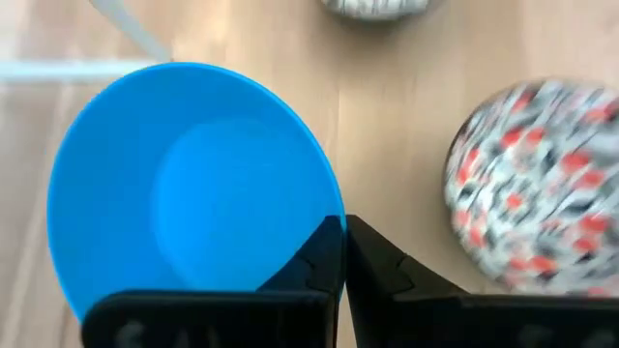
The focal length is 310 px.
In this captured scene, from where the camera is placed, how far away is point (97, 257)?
0.416ft

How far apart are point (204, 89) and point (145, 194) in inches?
2.40

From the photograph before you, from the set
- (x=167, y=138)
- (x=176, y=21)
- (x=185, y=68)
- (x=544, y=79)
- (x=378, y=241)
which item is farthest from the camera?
(x=176, y=21)

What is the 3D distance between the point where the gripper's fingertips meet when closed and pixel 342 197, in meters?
0.122

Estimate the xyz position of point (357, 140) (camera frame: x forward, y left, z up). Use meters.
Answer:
(0.239, -0.034, 0.028)

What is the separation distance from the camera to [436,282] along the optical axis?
0.202ft

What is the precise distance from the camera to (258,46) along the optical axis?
0.860 feet

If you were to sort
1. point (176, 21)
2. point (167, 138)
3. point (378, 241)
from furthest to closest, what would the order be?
1. point (176, 21)
2. point (167, 138)
3. point (378, 241)

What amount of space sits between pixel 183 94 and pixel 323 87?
14.7cm

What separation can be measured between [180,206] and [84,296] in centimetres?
5.0

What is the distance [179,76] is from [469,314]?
0.375 feet

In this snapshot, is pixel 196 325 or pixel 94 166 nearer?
pixel 196 325

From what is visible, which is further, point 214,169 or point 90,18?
point 90,18

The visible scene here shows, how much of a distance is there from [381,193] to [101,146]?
173 mm

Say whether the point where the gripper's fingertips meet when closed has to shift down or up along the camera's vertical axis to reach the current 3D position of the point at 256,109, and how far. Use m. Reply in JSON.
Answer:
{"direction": "up", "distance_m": 0.046}

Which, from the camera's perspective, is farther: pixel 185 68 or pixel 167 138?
pixel 167 138

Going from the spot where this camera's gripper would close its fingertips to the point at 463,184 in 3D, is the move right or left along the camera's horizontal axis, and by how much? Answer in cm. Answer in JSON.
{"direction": "right", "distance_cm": 7.4}

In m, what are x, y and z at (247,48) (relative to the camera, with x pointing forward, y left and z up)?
(0.263, 0.055, 0.108)

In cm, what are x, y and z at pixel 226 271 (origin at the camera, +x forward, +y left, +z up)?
(14.7, 4.0, -4.4)

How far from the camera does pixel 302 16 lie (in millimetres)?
265

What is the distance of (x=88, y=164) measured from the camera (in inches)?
4.81

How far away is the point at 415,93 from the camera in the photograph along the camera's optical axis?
0.796ft

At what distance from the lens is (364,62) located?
0.251m

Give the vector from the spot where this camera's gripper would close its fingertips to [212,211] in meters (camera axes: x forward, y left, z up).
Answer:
(0.038, 0.057, 0.003)

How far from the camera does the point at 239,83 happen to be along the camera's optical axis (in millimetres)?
109

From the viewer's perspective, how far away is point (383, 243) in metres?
0.083

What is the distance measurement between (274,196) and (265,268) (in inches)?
1.31
